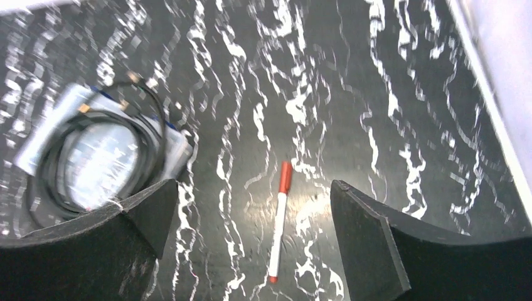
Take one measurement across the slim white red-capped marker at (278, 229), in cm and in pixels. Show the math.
Real size ~ 14.3 cm
Opposite edges: (272, 282), (288, 161)
Size in pixels = sqrt((288 - 272)**2 + (282 - 161)**2) = 122 px
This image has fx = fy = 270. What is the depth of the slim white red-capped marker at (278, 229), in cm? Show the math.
Depth = focal length * real size / size in pixels = 270 * 14.3 / 122 = 31.6 cm
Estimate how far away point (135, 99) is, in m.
0.381
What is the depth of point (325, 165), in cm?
34.4
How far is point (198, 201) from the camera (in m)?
0.352
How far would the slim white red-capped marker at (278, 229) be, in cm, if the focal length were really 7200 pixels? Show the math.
Depth = focal length * real size / size in pixels = 7200 * 14.3 / 122 = 843.9 cm
